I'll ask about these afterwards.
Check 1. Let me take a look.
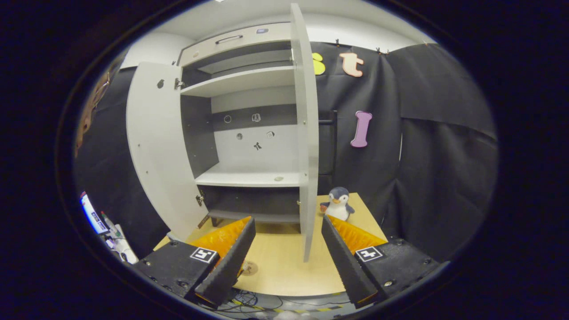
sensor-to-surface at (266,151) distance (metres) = 0.745
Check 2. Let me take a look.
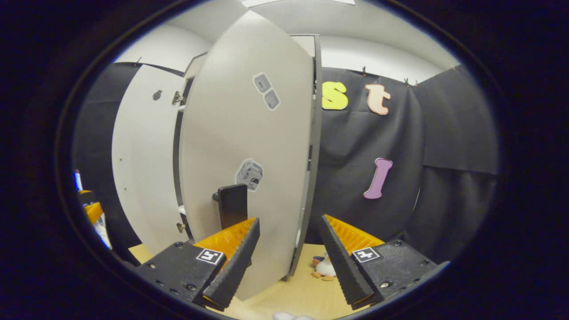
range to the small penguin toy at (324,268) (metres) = 0.456
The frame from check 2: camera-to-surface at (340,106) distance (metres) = 0.798
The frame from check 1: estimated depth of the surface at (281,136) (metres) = 0.708
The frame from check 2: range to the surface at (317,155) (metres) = 0.309
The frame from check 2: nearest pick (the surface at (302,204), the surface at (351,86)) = surface at (302,204)
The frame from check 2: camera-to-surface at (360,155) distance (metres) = 0.773
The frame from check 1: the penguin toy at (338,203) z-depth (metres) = 0.663
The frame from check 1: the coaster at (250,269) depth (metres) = 0.419
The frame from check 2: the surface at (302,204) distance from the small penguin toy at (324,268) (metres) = 0.472
